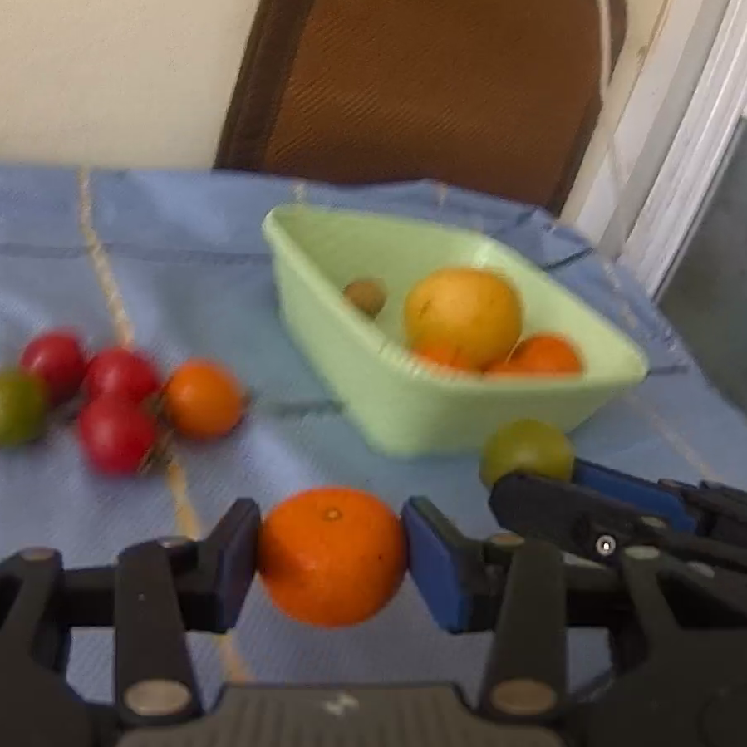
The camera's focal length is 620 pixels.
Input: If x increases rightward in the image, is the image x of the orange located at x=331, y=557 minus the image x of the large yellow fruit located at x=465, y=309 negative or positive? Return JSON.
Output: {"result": "negative"}
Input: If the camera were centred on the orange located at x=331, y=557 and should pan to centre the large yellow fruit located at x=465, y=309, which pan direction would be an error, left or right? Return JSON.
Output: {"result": "left"}
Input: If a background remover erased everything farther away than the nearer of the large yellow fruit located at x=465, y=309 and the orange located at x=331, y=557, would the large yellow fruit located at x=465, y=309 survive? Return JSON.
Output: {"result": "no"}
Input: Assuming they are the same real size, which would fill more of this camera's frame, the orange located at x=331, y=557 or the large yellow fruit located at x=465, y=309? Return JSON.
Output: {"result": "the orange"}
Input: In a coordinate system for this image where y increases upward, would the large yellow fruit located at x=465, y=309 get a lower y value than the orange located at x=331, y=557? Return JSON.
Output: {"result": "no"}
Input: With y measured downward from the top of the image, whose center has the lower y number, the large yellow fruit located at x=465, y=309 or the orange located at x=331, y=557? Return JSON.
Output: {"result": "the large yellow fruit"}
